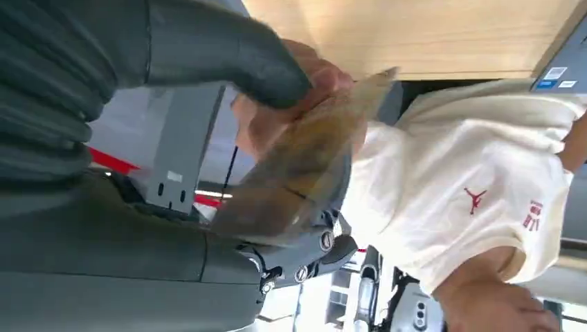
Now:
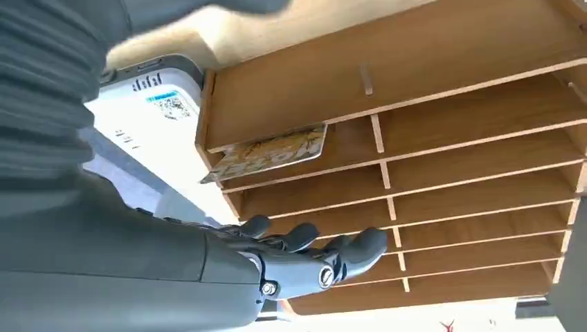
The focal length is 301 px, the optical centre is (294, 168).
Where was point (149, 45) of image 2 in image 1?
out of view
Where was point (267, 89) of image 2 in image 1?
out of view
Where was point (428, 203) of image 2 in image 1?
out of view
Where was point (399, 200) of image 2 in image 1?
out of view
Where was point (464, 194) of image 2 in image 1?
out of view
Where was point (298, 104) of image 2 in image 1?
out of view
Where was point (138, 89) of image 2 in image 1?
out of view
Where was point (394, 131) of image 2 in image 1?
out of view
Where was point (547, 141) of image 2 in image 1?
out of view
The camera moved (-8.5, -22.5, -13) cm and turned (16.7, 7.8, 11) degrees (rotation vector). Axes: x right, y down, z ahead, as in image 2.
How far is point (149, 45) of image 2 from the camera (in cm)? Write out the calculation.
In image 1: out of view, so can't triangulate
Depth ≈ 19.3 cm
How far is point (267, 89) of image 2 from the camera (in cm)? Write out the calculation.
In image 1: out of view, so can't triangulate
Depth ≈ 18.5 cm
